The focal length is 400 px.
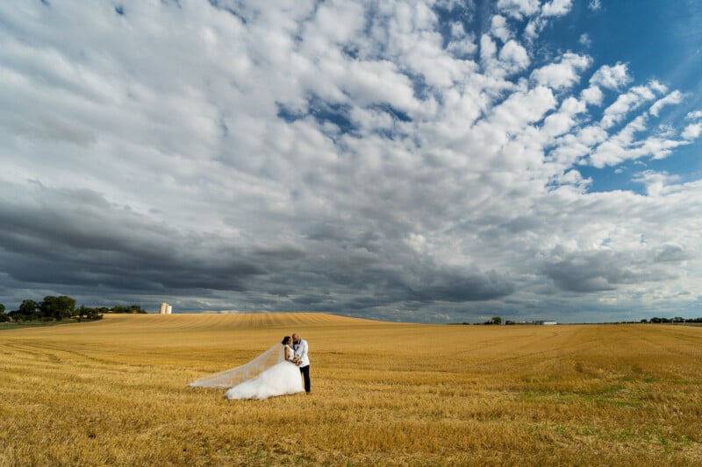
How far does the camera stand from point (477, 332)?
3061 inches

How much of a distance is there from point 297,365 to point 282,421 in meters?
4.88

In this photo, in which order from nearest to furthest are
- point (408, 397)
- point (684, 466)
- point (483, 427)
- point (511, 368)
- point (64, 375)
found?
1. point (684, 466)
2. point (483, 427)
3. point (408, 397)
4. point (64, 375)
5. point (511, 368)

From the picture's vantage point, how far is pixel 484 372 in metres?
24.4

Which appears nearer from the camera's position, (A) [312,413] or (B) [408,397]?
(A) [312,413]

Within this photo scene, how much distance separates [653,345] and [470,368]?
24.3 metres

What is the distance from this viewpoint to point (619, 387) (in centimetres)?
1830

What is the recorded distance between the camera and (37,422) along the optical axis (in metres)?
10.7

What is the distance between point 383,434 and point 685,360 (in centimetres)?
2654

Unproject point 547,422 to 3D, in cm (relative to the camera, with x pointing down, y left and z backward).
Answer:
(578, -601, -1218)

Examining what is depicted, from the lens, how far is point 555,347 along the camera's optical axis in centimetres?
4069

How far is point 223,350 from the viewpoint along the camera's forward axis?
137 ft

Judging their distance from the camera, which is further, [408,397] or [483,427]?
[408,397]

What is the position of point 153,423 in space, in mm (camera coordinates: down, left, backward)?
(5337, 5546, -11195)

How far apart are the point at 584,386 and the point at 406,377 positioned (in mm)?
8490

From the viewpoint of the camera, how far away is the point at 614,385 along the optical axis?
18703mm

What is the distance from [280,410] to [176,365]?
1666cm

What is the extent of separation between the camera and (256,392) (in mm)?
15344

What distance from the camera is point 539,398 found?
16.1 m

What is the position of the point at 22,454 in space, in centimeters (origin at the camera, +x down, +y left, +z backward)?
(464, 689, -838)

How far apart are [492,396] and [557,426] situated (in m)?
4.92

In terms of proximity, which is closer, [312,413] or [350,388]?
[312,413]

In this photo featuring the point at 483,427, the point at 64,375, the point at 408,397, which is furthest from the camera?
the point at 64,375
